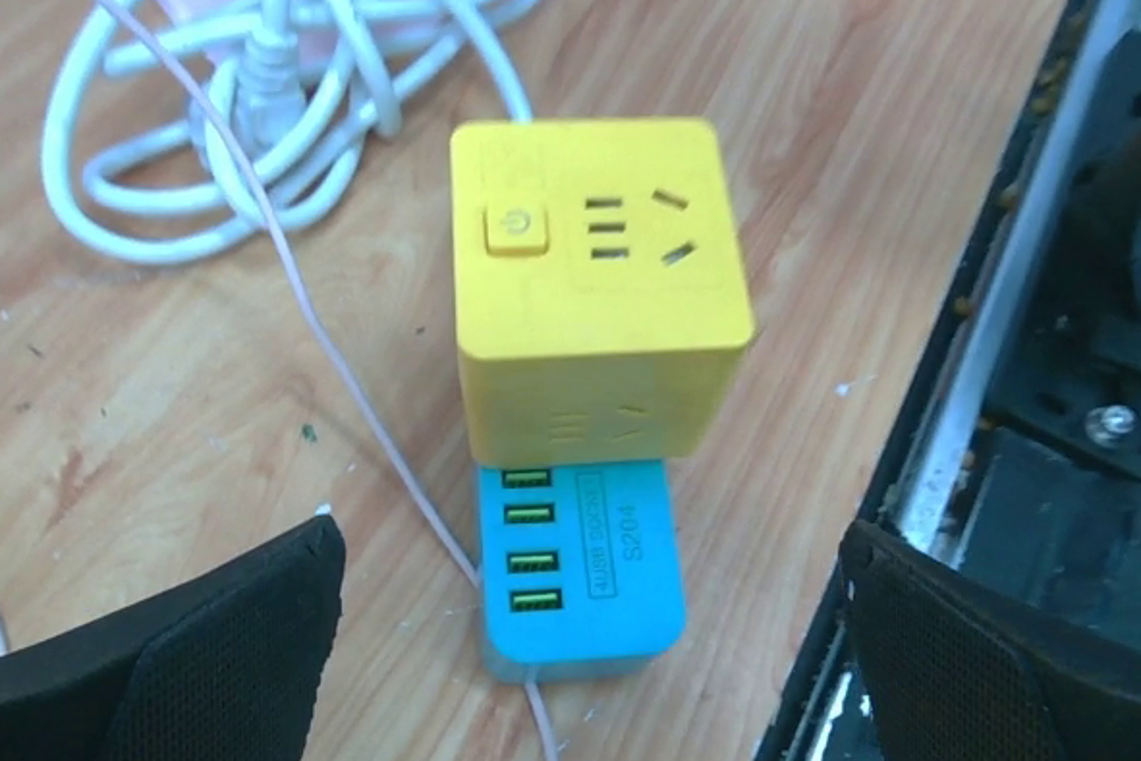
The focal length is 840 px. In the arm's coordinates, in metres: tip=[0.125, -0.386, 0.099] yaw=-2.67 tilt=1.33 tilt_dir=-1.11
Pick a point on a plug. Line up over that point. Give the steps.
Plug: at (580, 557)
Where the gripper would land: (573, 611)
Offset right in the picture ≈ 0.001 m
Offset up in the picture ≈ 0.014 m
Picture right, in the arm's axes = (cos(yaw), sin(yaw)) = (cos(-2.67), sin(-2.67)) = (-0.891, -0.454)
Picture up, in the arm's axes = (-sin(yaw), cos(yaw)) = (0.454, -0.891)
Move = offset right × picture right + offset up × picture up = 0.001 × (-0.891, -0.454) + 0.014 × (0.454, -0.891) = (0.005, -0.013) m
New position = tip + move = (0.125, -0.386) + (0.005, -0.013) = (0.130, -0.399) m
Distance to move = √(0.005² + (-0.013)²) = 0.014 m
Lined up before moving (within 0.02 m)? 0.014 < 0.02, so yes
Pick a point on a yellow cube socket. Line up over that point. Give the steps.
Yellow cube socket: at (597, 250)
Where the gripper would land: (573, 611)
Offset right in the picture ≈ 0.000 m
Offset up in the picture ≈ 0.059 m
Picture right, in the arm's axes = (cos(yaw), sin(yaw)) = (cos(-2.67), sin(-2.67)) = (-0.891, -0.454)
Picture up, in the arm's axes = (-sin(yaw), cos(yaw)) = (0.454, -0.891)
Move = offset right × picture right + offset up × picture up = 0.000 × (-0.891, -0.454) + 0.059 × (0.454, -0.891) = (0.027, -0.053) m
New position = tip + move = (0.125, -0.386) + (0.027, -0.053) = (0.152, -0.439) m
Distance to move = √(0.027² + (-0.053)²) = 0.059 m
Lined up before moving (within 0.02 m)? 0.059 ≥ 0.02, so no
